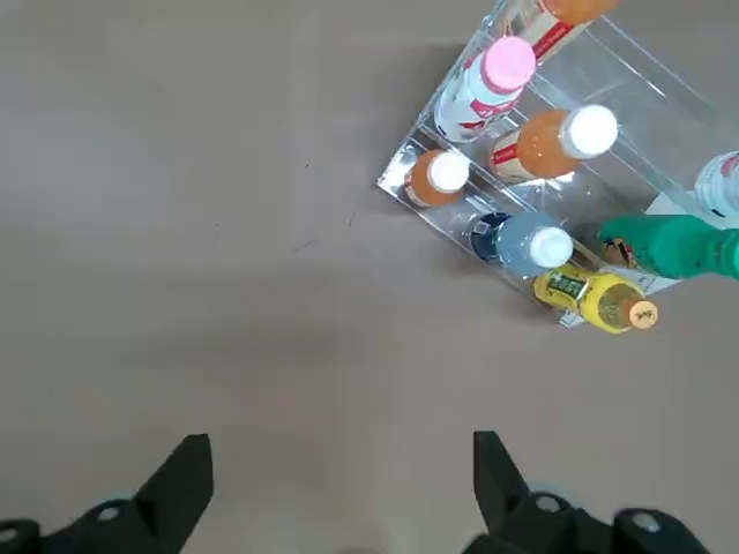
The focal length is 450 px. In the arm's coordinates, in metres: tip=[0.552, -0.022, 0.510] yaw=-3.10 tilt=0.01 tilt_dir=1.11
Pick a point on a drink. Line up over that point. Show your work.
Drink: pixel (550, 144)
Going straight down, the gripper lands at: (368, 273)
Offset right in the image ≈ 0.160 m
Offset up in the image ≈ 0.138 m
Image right, in the arm's axes = (cos(yaw), sin(yaw)) = (cos(-3.10), sin(-3.10)) = (-0.999, -0.042)
Image up, in the arm's axes = (-sin(yaw), cos(yaw)) = (0.042, -0.999)
Move = offset right × image right + offset up × image up = 0.160 × (-0.999, -0.042) + 0.138 × (0.042, -0.999) = (-0.154, -0.145) m
Goal = tip + move = (0.552, -0.022) + (-0.154, -0.145) = (0.398, -0.167) m
Distance to move = √((-0.154)² + (-0.145)²) = 0.212 m
Lined up before moving (within 0.02 m)? 0.212 ≥ 0.02, so no
